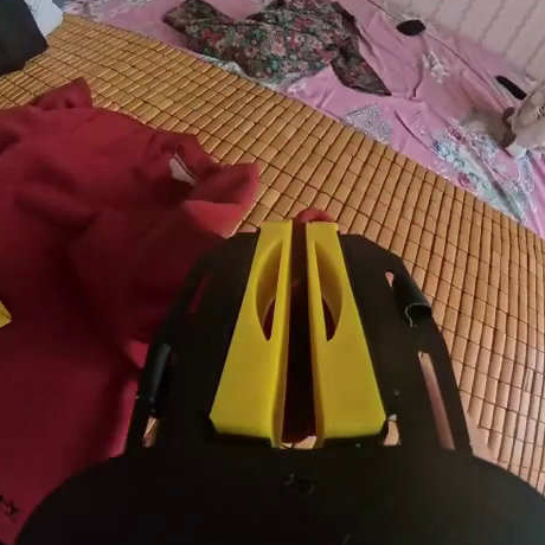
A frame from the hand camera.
If I'm looking through this camera, how far away is the spot at pixel (133, 33) (centimeters)?
66.1

How far is the spot at pixel (133, 33) from the spot at pixel (506, 167) (centimeters)?
99.7

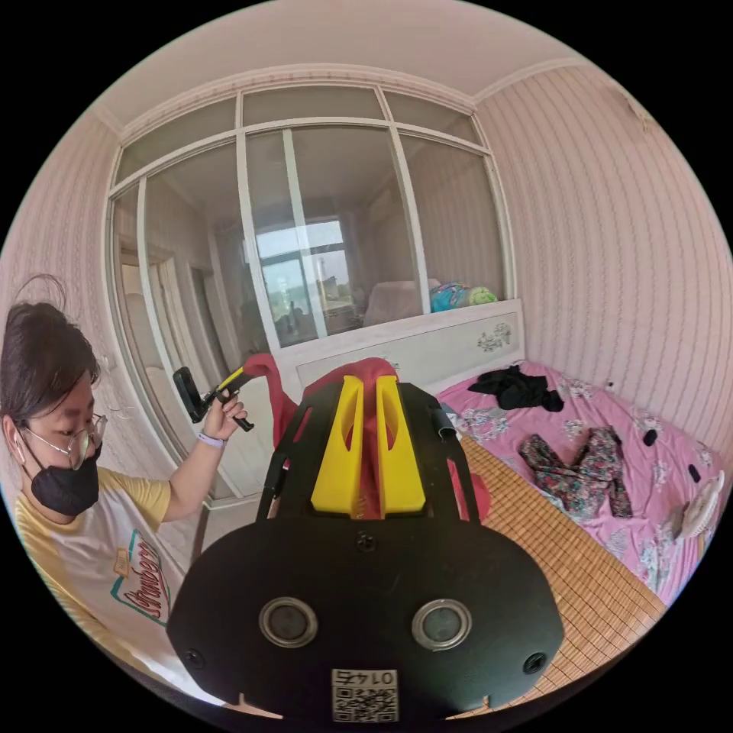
If I'm looking through this camera, how far away is the spot at pixel (502, 418) (centimeters)?
104.8

How far is the spot at pixel (487, 203) from the spot at pixel (335, 350) (centimeters)?
174.4

